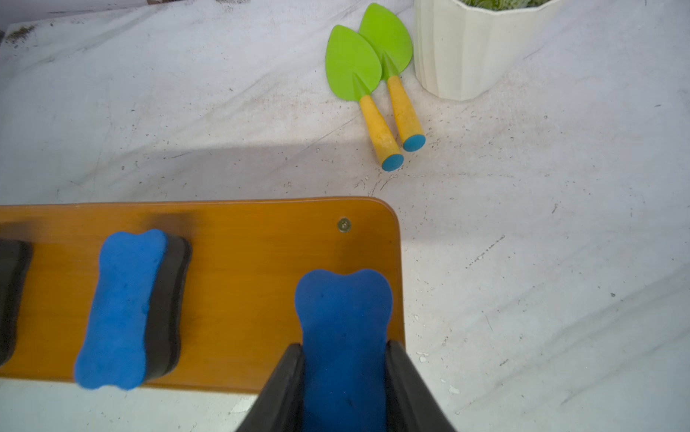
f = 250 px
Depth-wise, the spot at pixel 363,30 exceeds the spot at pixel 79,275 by nineteen centimetres.
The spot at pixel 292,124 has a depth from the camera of thirty-three centimetres.
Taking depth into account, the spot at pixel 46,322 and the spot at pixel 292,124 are twenty-eight centimetres apart.
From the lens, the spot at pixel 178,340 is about fourteen centimetres away.
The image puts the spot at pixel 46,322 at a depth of fifteen centimetres.
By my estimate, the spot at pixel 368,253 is fourteen centimetres from the camera.
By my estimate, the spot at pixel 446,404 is twenty-four centimetres from the camera.
